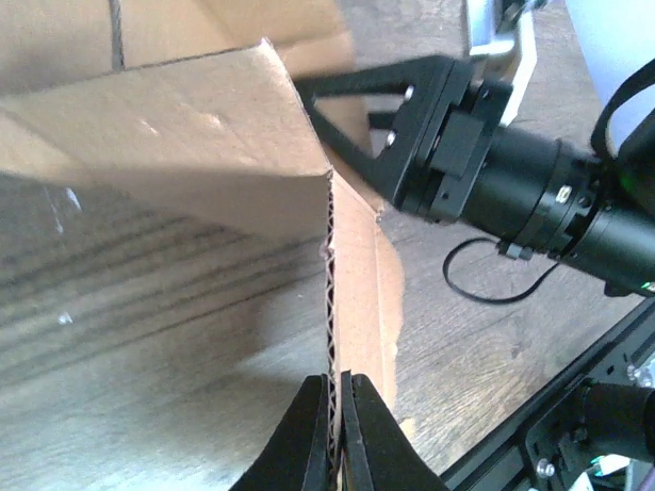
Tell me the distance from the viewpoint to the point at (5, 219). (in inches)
8.2 in

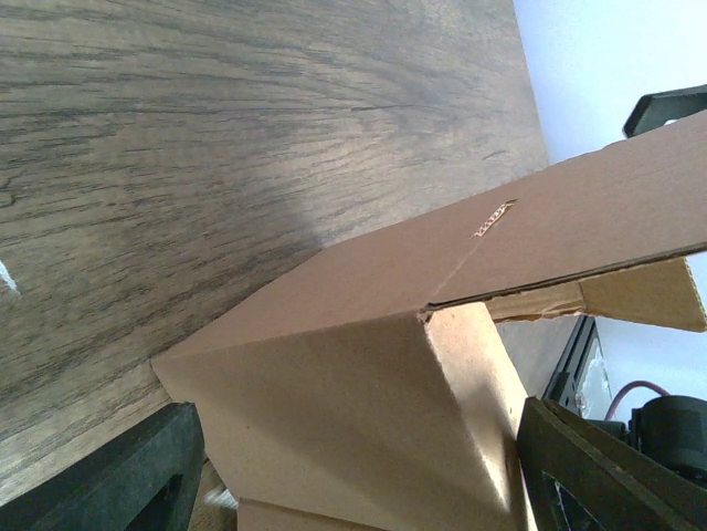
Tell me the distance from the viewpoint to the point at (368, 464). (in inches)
3.8 in

